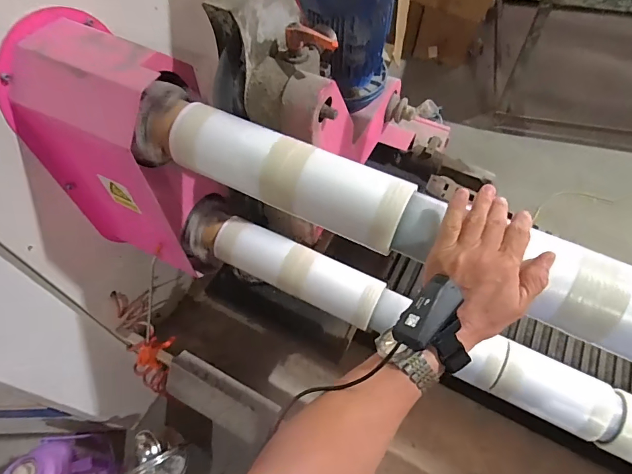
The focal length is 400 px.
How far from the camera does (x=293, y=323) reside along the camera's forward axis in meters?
0.885

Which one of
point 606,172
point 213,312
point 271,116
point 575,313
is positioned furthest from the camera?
point 606,172

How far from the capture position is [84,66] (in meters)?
0.463

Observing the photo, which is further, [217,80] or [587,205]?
[587,205]

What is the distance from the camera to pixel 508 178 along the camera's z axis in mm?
1802

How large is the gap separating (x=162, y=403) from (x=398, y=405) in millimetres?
1169

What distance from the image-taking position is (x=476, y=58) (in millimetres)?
1973

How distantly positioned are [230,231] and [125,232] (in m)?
0.212

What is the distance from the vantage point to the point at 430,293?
357mm

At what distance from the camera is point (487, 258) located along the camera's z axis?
1.251 feet

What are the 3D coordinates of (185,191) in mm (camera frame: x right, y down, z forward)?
(-221, -78, 669)

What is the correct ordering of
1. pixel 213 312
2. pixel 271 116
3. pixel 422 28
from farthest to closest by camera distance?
pixel 422 28
pixel 213 312
pixel 271 116

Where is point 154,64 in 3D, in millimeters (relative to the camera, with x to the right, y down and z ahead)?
(-200, -213, 489)

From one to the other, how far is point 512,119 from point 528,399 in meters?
1.601

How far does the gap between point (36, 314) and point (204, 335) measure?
0.424 metres

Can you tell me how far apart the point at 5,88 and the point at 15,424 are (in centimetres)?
116.6

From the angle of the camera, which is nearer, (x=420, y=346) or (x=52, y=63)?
(x=420, y=346)

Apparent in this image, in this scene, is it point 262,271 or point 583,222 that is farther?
point 583,222

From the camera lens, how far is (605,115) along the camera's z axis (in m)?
2.091

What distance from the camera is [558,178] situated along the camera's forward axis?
171.1 cm

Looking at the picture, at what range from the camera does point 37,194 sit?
605 mm

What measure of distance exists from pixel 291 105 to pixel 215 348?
2.748 feet

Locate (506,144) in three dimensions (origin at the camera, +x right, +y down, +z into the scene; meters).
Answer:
(0.845, -0.413, 1.760)
